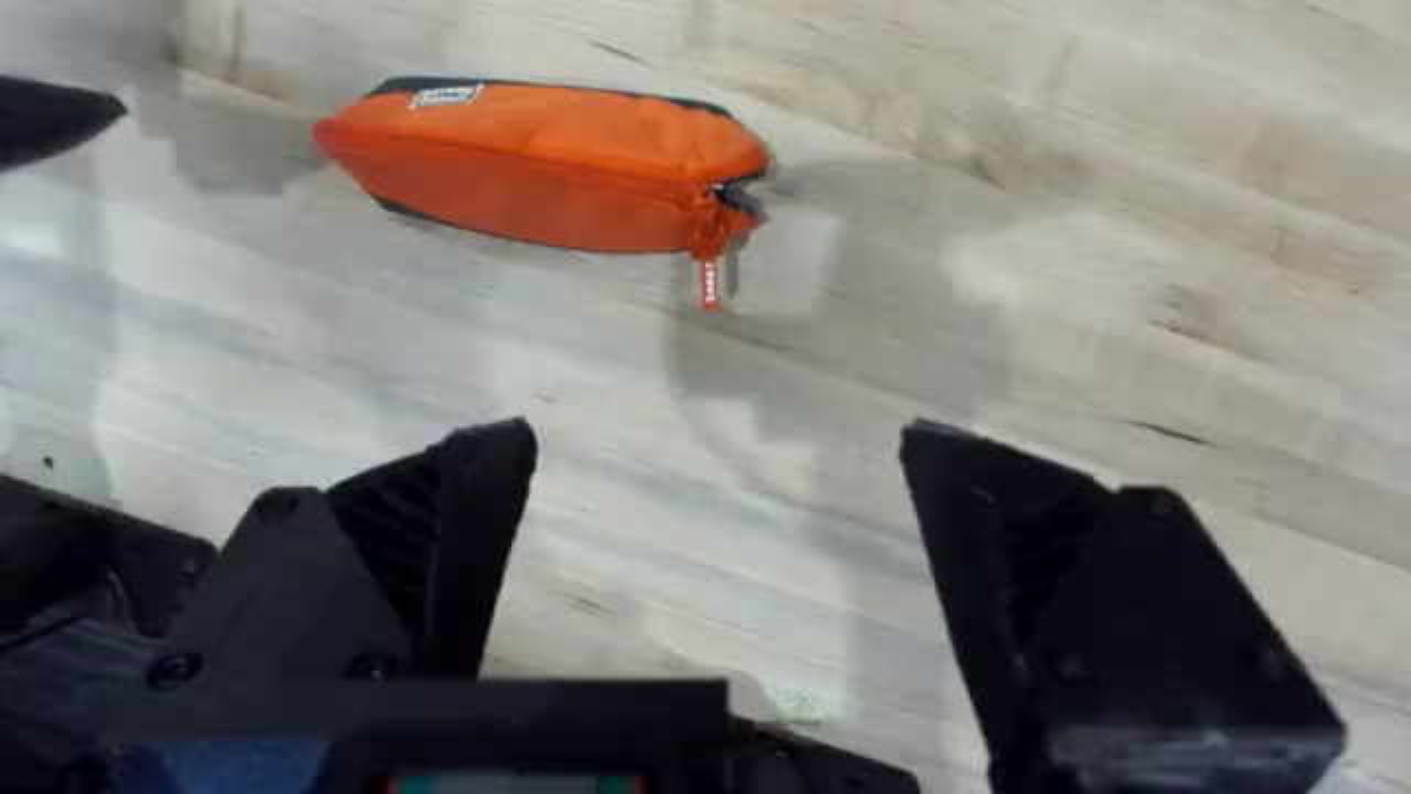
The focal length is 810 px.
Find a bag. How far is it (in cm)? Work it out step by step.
Pixel: (541, 162)
Endpoints: (362, 97), (761, 223)
Span in pixels = √((761 − 362)² + (223 − 97)²) = 418 px
True span ≈ 21.7 cm
Depth = focal length × true span ÷ span in pixels = 810 × 21.7 ÷ 418 = 42.1 cm
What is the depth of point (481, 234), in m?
0.487
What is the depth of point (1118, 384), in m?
0.491
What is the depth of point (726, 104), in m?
0.467
